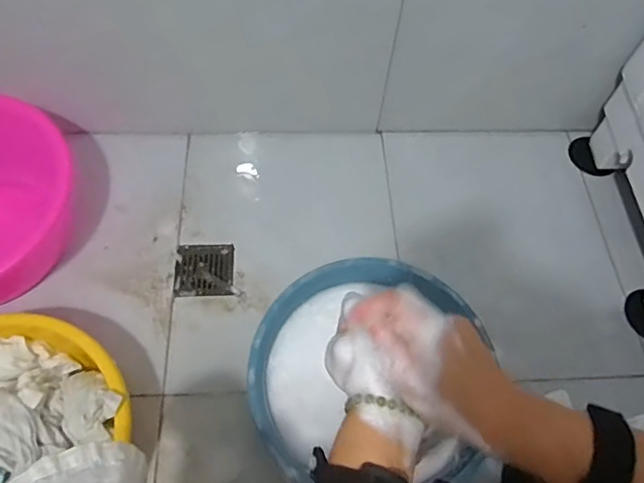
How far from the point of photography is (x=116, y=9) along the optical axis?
87.4 cm

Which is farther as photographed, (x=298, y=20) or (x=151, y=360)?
(x=298, y=20)

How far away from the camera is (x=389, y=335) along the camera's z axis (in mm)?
364

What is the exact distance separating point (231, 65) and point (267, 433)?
65.9 cm

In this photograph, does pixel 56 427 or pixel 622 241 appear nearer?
pixel 56 427

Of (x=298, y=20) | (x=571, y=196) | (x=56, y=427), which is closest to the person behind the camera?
(x=56, y=427)

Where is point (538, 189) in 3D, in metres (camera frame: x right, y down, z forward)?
(0.420, -0.100, 0.983)

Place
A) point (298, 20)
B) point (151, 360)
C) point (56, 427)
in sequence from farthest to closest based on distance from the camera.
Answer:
point (298, 20)
point (151, 360)
point (56, 427)

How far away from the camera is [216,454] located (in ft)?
2.45

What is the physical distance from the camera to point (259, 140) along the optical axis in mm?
1028

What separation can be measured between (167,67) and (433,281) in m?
0.63

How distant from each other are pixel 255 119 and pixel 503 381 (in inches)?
32.15

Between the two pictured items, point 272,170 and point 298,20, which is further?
point 272,170

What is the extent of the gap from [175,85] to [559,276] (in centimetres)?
80.4

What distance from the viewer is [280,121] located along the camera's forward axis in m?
1.04

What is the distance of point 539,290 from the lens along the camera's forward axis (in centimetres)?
90.2

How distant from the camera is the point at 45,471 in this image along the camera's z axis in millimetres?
362

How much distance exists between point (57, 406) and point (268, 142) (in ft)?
1.96

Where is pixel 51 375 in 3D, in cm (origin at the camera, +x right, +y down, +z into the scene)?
(-38.9, 19.4, 73.1)

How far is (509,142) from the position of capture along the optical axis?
100.1 cm

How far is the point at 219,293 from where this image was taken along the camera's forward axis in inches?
34.26

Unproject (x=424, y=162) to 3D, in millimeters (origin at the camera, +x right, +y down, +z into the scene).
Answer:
(202, -156, 1002)

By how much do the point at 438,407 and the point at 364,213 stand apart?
661mm
